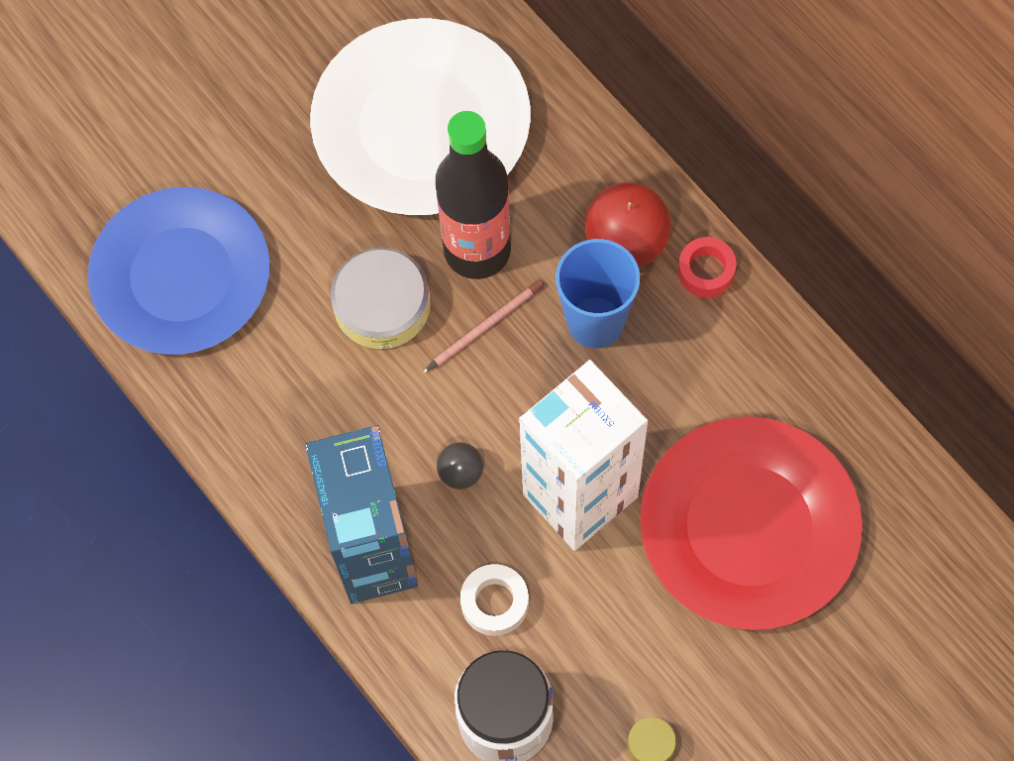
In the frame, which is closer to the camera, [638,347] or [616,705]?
[616,705]

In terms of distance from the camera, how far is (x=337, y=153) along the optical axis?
1.842m

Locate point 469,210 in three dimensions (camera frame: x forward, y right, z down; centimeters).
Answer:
(168.1, -3.0, -13.9)

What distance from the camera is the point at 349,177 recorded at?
6.005ft

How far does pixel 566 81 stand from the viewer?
187.9 cm

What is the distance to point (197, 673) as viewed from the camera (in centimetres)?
238.1

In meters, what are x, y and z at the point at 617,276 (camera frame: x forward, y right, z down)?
(1.752, 0.094, -0.088)

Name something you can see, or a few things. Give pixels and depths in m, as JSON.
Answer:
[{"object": "plate", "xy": [178, 271], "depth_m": 1.817}, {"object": "cylinder", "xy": [652, 740], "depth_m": 1.646}]

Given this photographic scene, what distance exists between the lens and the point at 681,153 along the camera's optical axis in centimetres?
226.8

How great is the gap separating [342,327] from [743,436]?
1.176 ft

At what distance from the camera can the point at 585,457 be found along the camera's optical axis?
154.3 centimetres

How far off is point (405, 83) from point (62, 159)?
1.045 ft

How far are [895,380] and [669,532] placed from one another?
0.544 metres

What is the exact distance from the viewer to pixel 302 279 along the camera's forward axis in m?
1.816

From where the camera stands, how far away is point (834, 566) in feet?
5.583

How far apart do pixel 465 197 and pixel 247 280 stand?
0.245 meters

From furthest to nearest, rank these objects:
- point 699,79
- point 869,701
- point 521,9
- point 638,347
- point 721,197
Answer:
point 721,197 → point 699,79 → point 521,9 → point 638,347 → point 869,701

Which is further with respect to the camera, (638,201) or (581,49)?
(581,49)
